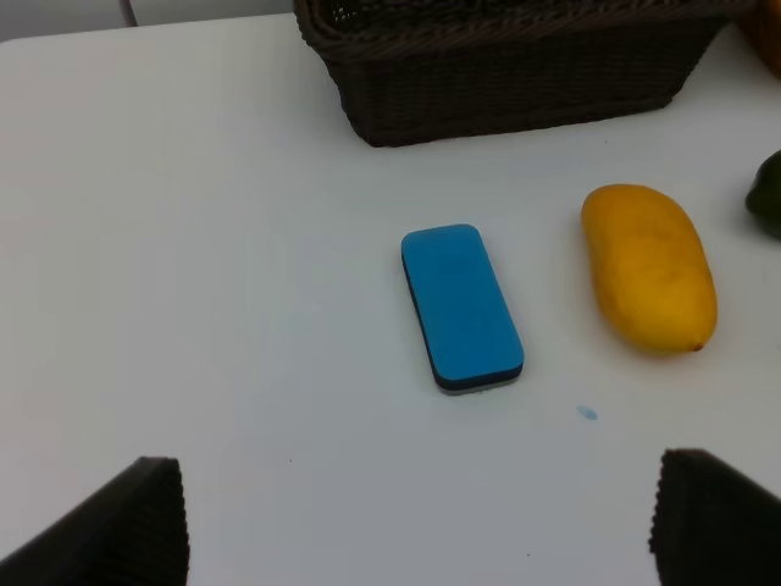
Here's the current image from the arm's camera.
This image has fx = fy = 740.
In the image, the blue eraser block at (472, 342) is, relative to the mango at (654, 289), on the left.
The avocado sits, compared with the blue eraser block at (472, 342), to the right in the photo.
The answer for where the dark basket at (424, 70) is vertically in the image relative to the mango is up.
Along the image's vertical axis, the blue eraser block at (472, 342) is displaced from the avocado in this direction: down.
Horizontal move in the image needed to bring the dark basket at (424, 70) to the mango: right.
